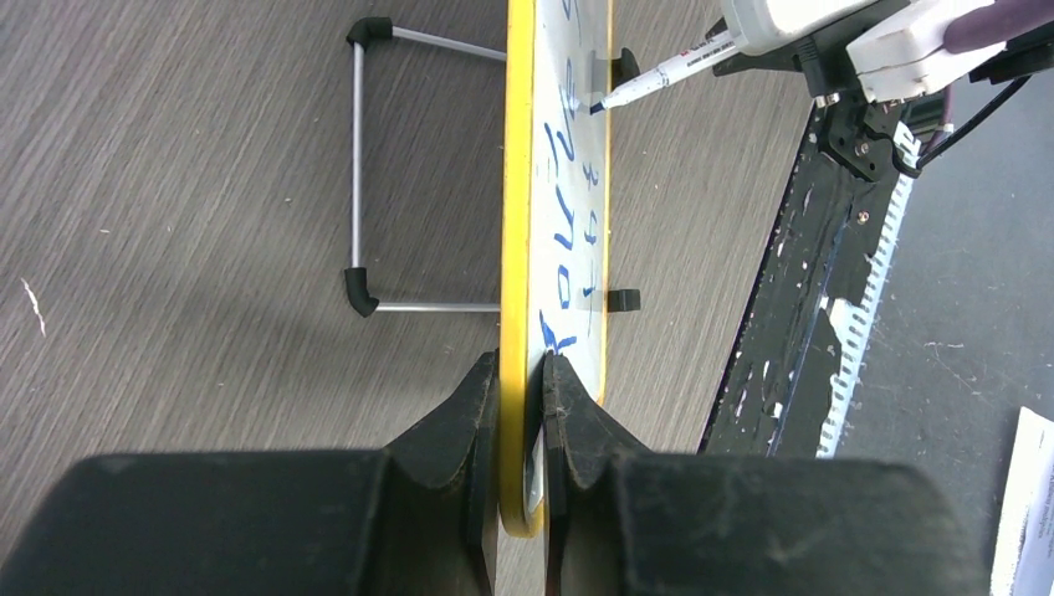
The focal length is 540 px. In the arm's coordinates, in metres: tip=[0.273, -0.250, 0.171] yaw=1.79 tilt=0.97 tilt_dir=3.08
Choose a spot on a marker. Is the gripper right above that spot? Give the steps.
Marker: at (696, 58)
Where the gripper would land: (413, 344)
Error right in the image ≈ 0.093 m
Error up in the image ≈ 0.123 m
Image right, in the arm's axes = (cos(yaw), sin(yaw)) = (cos(1.79), sin(1.79)) = (-0.217, 0.976)
Image up, in the arm's axes = (-sin(yaw), cos(yaw)) = (-0.976, -0.217)
Move = error right · image right + error up · image up = 0.093 · (-0.217, 0.976) + 0.123 · (-0.976, -0.217) = (-0.140, 0.064) m
Target = tip + move = (0.273, -0.250) + (-0.140, 0.064) = (0.133, -0.186) m
Length of the move = √((-0.140)² + 0.064²) = 0.154 m
Lined up (within 0.02 m)? 0.154 ≥ 0.02, so no
